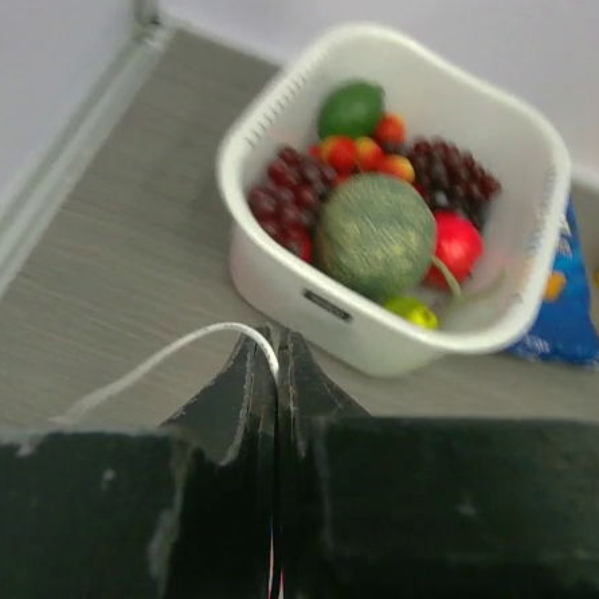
Q: will need to grip the white basket near <441, 101>, how wide is it
Measure in mm.
A: That'd be about 292 mm.
Q: How far off is the melon near <375, 233> from whoever took this picture, in mm?
A: 466 mm or so.
Q: Guess how far the white basket near <441, 101> is from the lens. Measure in mm.
A: It's roughly 600 mm from the lens.
